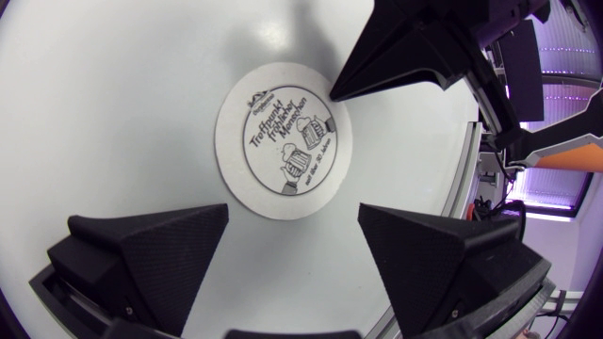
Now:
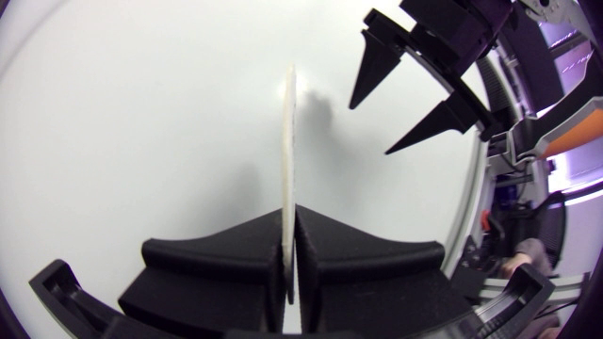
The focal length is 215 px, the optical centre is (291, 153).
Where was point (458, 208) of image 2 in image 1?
[447, 196]
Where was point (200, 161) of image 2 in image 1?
[172, 90]
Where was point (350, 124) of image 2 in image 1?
hidden
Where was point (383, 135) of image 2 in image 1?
[406, 101]
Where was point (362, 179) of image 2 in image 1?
[383, 148]
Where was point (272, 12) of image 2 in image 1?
out of view
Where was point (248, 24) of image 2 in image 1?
out of view
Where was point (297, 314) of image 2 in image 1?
[293, 315]
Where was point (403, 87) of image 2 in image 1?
hidden
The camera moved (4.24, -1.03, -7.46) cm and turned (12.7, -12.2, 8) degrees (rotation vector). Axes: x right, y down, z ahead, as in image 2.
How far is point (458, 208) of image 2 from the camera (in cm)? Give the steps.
Same point in image 1: (447, 196)
Lens distortion: too large to triangulate
Estimated depth ≈ 28.9 cm
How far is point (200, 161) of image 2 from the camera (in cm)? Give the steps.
Same point in image 1: (172, 90)
Lens distortion: too large to triangulate
Estimated depth ≈ 18.8 cm
